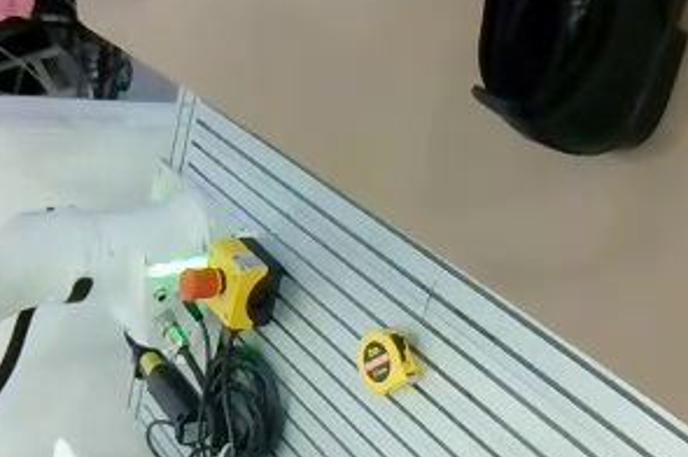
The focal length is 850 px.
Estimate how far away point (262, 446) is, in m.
0.962
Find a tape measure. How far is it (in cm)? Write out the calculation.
Location: (390, 362)
Edges: (370, 335), (400, 385)
Apparent size = sqrt((400 - 370)^2 + (385 - 335)^2) = 58 px
Real size ≈ 5.6 cm
Distance from the camera = focal length * real size / apparent size = 850 * 5.6 / 58 = 82.1 cm
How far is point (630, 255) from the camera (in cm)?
43.6
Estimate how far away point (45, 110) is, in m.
2.145
